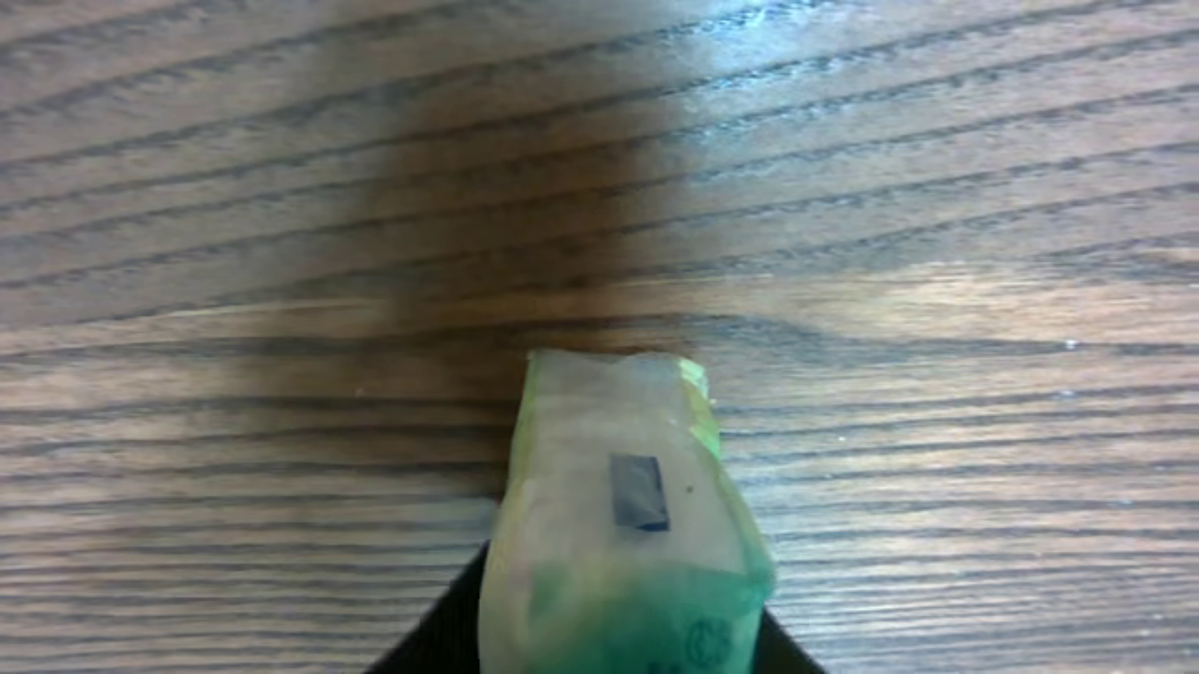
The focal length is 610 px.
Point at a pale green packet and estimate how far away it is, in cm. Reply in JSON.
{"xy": [628, 525], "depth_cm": 6.1}
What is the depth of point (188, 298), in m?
0.091
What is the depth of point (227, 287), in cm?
9.1
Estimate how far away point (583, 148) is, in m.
0.086
